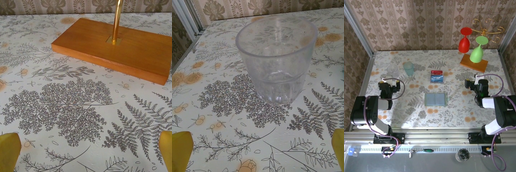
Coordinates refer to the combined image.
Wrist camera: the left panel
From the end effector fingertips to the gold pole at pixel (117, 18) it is 214 millimeters.
